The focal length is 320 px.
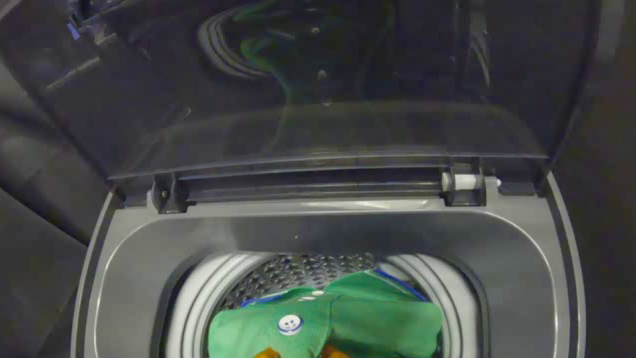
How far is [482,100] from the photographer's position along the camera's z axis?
17.9 cm

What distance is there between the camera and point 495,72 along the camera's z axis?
162 mm

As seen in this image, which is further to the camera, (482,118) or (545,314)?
(482,118)

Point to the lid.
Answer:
[295,36]

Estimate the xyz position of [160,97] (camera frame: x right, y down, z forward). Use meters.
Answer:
(-0.098, -0.063, 0.182)

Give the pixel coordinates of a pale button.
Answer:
(290, 324)

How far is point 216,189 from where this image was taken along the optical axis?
9.55 inches

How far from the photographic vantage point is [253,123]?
0.203 m

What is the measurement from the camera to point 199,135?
209 mm

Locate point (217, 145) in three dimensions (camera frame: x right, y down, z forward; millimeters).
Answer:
(-69, -28, 216)

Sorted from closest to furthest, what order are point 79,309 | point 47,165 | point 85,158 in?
point 79,309, point 85,158, point 47,165

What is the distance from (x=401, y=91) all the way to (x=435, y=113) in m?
0.029

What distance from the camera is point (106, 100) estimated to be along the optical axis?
0.585 ft

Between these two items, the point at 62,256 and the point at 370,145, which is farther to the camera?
the point at 62,256

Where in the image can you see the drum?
(314, 271)

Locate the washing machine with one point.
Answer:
(114, 296)

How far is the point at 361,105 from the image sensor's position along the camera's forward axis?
0.192 metres

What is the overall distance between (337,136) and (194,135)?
0.318ft

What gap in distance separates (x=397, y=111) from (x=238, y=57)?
10.2 cm

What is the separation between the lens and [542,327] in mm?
133

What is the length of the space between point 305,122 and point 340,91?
0.034 metres
